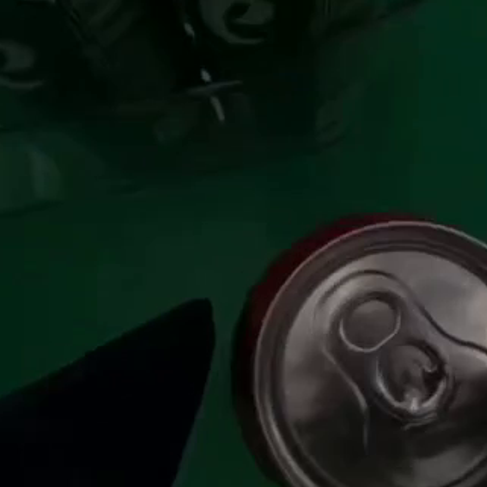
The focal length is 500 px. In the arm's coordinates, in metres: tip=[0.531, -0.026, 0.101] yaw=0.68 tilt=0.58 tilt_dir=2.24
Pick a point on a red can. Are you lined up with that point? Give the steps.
Red can: at (398, 381)
Where the gripper would land: (366, 316)
Offset right in the picture ≈ 0.003 m
Offset up in the picture ≈ -0.012 m
Picture right, in the arm's axes = (cos(yaw), sin(yaw)) = (cos(0.68), sin(0.68)) = (0.778, 0.629)
Picture up, in the arm's axes = (-sin(yaw), cos(yaw)) = (-0.629, 0.778)
Move = offset right × picture right + offset up × picture up = 0.003 × (0.778, 0.629) + (-0.012) × (-0.629, 0.778) = (0.010, -0.007) m
New position = tip + move = (0.531, -0.026) + (0.010, -0.007) = (0.541, -0.033) m
Length of the move = √(0.010² + (-0.007)²) = 0.012 m
Lined up (within 0.02 m)? 0.012 < 0.02, so yes
